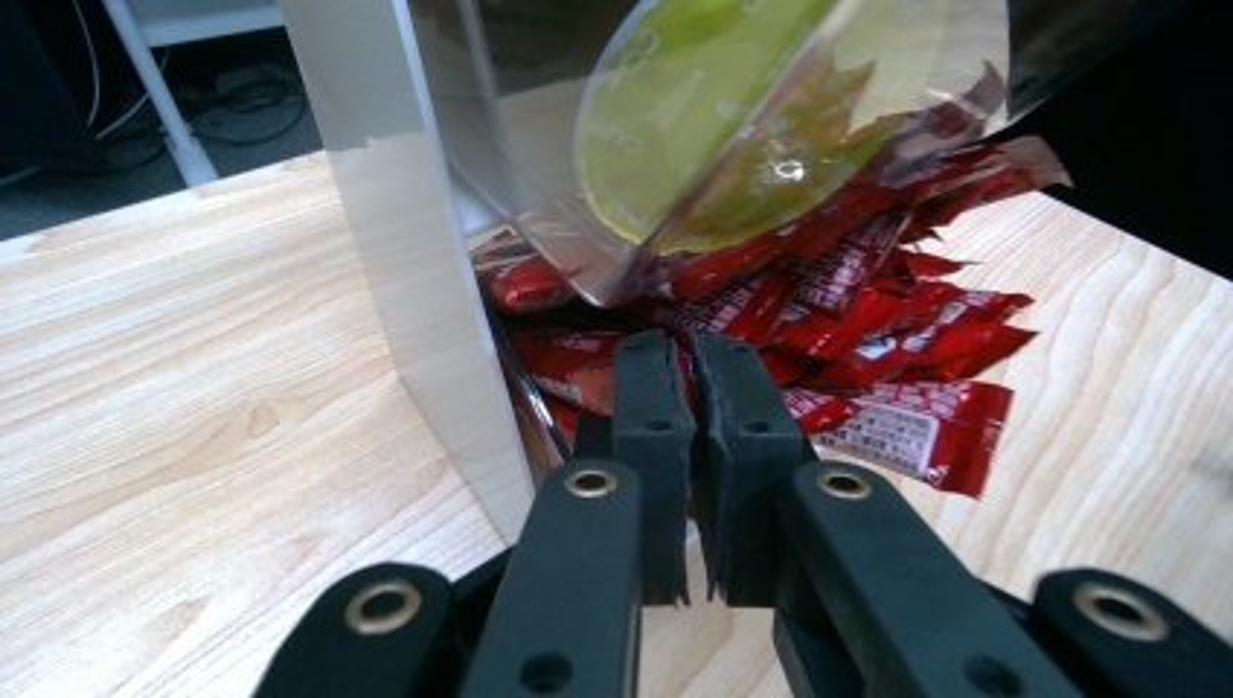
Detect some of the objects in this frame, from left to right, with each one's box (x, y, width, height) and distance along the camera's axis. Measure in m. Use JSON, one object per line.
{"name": "clear plastic container", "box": [413, 0, 756, 305], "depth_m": 0.080}
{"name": "red candy packet", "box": [471, 230, 105, 84], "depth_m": 0.119}
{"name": "red candy packet", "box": [509, 329, 116, 87], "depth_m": 0.136}
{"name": "red candy packet", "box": [544, 396, 43, 55], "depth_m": 0.139}
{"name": "red candy packet", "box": [619, 270, 178, 76], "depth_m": 0.124}
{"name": "red candy packet", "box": [663, 218, 145, 82], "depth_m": 0.110}
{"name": "red candy packet", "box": [759, 346, 55, 41], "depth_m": 0.140}
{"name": "red candy packet", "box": [776, 282, 187, 79], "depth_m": 0.138}
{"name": "red candy packet", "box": [782, 387, 79, 49], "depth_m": 0.134}
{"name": "red candy packet", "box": [797, 215, 110, 105], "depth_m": 0.127}
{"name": "red candy packet", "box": [803, 282, 232, 108], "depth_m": 0.153}
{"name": "red candy packet", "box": [814, 381, 198, 116], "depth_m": 0.135}
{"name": "red candy packet", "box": [881, 247, 84, 35], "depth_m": 0.167}
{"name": "red candy packet", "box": [913, 137, 157, 90], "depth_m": 0.133}

